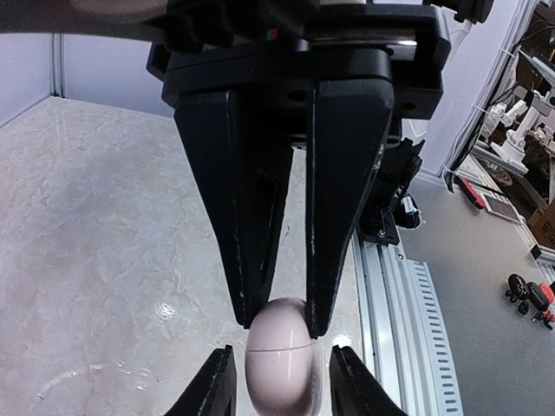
How far are the spot at pixel (310, 283) and the spot at pixel (63, 163) from each other? Measure in inches.
=> about 19.2 in
What is the depth value of the spot at pixel (39, 380)? Measure in inches.
=> about 7.2 in
Please identify which of the spot at pixel (127, 93) and the spot at pixel (310, 283) is nearest the camera.
=> the spot at pixel (310, 283)
Say the depth of the spot at pixel (253, 64). Measure in inches.
=> about 3.1 in
